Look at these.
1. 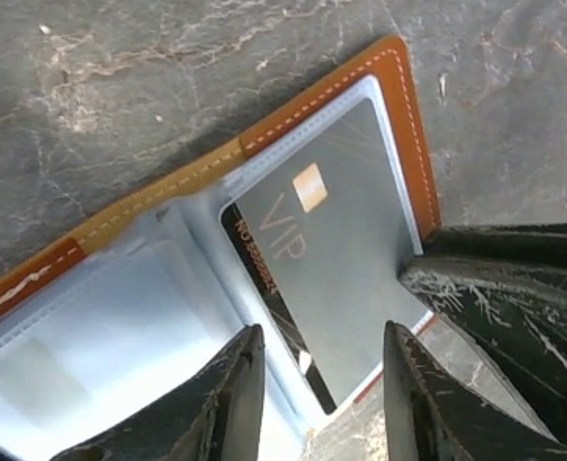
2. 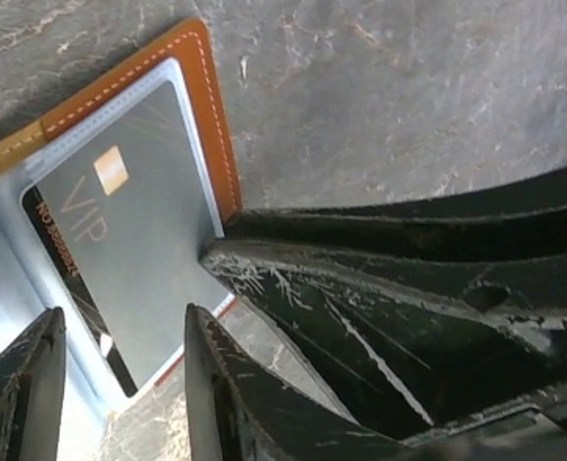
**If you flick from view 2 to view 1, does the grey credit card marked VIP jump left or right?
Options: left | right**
right

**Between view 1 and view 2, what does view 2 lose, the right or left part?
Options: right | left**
left

